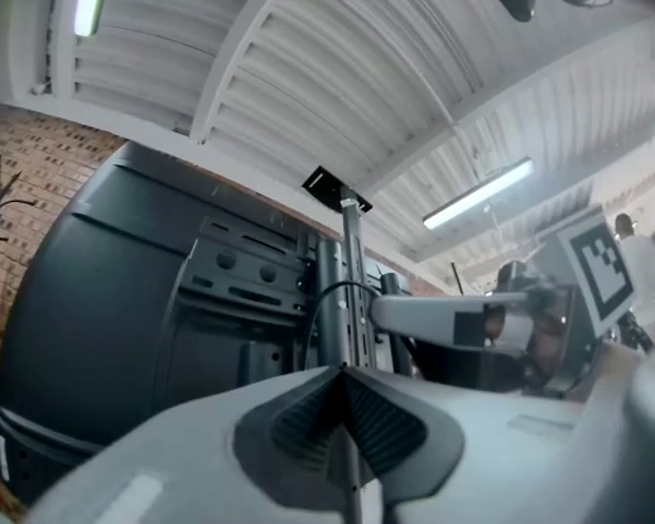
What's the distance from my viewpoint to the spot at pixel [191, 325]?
231 millimetres

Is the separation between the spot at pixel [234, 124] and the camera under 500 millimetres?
no

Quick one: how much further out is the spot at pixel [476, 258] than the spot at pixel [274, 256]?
2713 millimetres

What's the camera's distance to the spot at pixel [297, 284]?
301 millimetres

